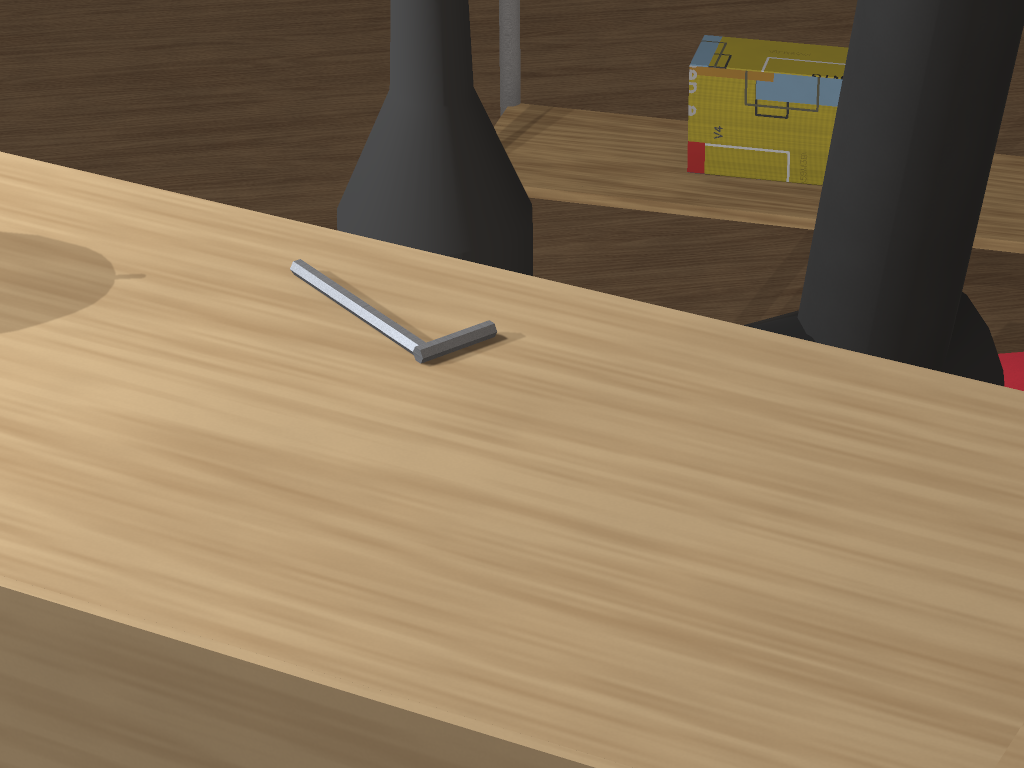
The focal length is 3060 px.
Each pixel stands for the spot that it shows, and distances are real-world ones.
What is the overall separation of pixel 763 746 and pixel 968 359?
52.9cm

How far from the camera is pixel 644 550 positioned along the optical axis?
0.782 m

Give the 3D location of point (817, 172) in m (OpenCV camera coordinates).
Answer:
(0.239, -0.165, 2.391)

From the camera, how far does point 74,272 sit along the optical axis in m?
0.919

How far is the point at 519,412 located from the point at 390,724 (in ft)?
0.464

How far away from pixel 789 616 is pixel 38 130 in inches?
118.65

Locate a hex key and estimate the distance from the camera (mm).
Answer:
(389, 325), 879 mm

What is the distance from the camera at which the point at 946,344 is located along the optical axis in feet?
3.936

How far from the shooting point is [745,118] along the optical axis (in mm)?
2383

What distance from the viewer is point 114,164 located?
3.593 m

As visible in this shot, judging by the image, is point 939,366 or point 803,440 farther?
point 939,366

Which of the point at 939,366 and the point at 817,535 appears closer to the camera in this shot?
the point at 817,535

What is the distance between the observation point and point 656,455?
82.3 centimetres

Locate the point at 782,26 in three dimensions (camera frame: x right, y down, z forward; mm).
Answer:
(348, -460, 3935)

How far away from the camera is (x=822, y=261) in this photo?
1178 mm

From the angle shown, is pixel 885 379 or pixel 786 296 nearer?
pixel 885 379

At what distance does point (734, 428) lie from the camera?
835mm

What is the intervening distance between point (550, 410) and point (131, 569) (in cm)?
13.3
